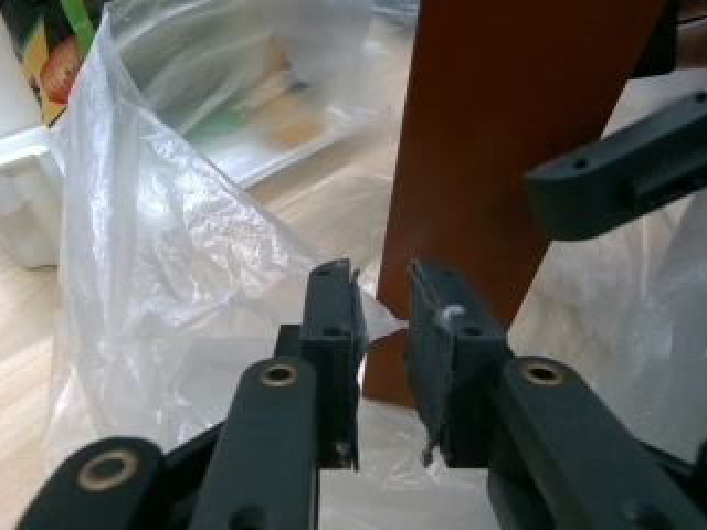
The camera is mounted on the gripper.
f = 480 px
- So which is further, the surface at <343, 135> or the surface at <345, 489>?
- The surface at <343, 135>.
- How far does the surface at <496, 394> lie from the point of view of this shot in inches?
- Approx. 2.9 in.
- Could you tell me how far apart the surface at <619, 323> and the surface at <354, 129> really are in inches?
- Approx. 8.8 in.
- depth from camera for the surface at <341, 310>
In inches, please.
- Approx. 3.3 in.
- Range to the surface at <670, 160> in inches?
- Approx. 4.0 in.
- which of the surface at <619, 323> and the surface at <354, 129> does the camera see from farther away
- The surface at <354, 129>.
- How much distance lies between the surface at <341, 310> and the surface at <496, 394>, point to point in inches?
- Approx. 1.1 in.
